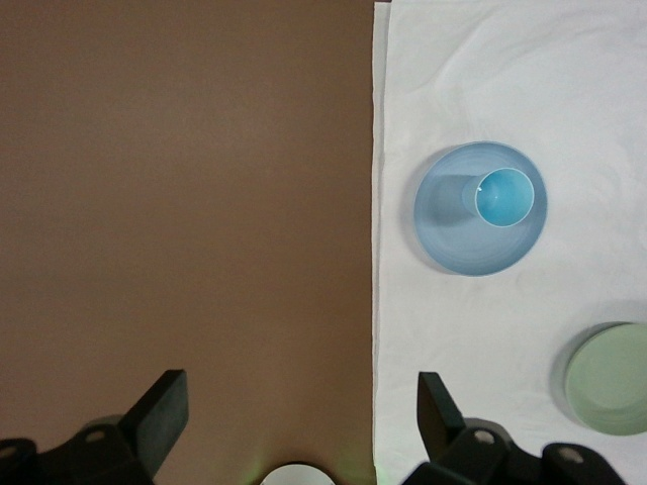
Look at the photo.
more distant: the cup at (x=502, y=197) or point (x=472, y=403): point (x=472, y=403)
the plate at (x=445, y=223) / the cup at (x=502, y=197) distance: 8.8 cm
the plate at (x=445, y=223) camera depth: 59.1 cm
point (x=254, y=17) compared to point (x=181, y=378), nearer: point (x=181, y=378)
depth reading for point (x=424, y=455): 67.2 cm
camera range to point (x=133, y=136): 57.8 cm
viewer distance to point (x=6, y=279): 62.1 cm
